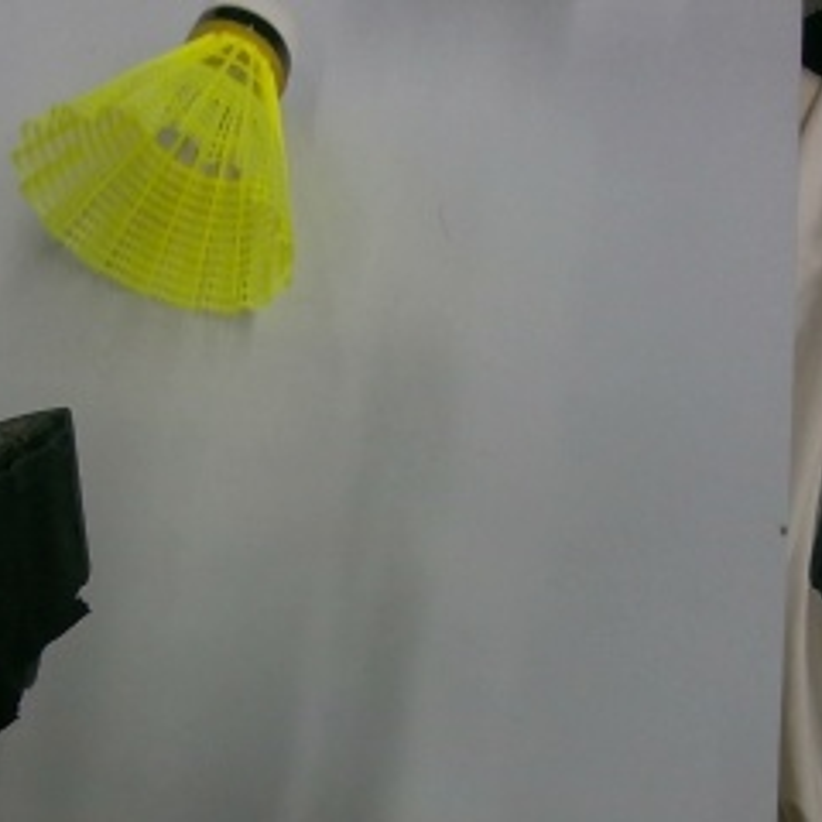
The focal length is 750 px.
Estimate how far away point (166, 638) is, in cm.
18.2
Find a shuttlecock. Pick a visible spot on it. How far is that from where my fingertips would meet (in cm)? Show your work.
Where the fingertips would meet: pixel (443, 461), depth ≈ 11.4 cm
Shuttlecock: pixel (166, 169), depth ≈ 19.6 cm
Ahead = object depth - fingertip depth = 19.6 - 11.4 = 8.2 cm
Right of the fingertips ≈ -6.6 cm
Down from the fingertips ≈ -7.2 cm
Total distance = √(ahead² + right² + down²) = √(8.2² + (-6.6)² + (-7.2)²) = 12.8 cm
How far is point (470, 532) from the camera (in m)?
0.196
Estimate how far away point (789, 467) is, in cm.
20.9
